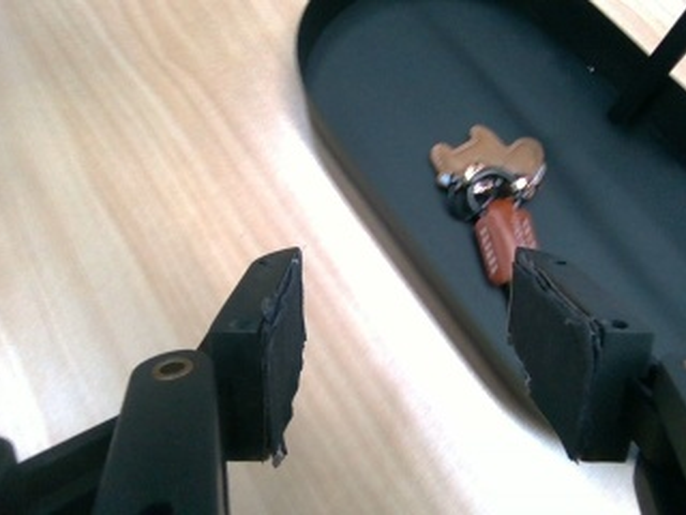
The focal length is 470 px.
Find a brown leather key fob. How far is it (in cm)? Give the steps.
Position in the image: (502, 228)
Edge pixels: (478, 247), (534, 232)
Size in pixels = sqrt((534 - 478)**2 + (247 - 232)**2) = 58 px
Physical size ~ 2.9 cm
Distance = focal length * physical size / size in pixels = 470 * 2.9 / 58 = 23.5 cm
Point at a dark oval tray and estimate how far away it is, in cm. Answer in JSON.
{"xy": [663, 209], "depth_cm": 23.5}
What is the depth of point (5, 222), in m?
0.23
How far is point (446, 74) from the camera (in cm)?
26.3
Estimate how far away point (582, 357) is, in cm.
7.2
